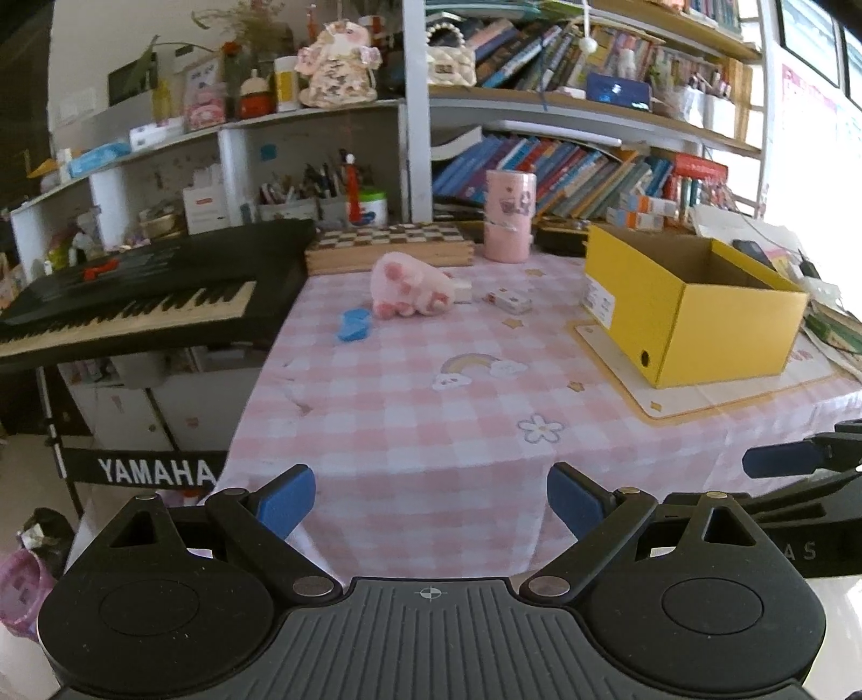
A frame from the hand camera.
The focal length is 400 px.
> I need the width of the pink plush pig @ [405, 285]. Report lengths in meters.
Roughly 0.071 meters.
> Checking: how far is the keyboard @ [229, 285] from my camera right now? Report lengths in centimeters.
Roughly 58.9 centimeters.
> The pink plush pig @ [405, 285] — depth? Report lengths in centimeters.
Roughly 47.3 centimeters.
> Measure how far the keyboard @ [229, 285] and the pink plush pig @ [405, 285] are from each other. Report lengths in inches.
Roughly 12.8 inches.
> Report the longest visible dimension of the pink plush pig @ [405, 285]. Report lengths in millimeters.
Roughly 102 millimeters.
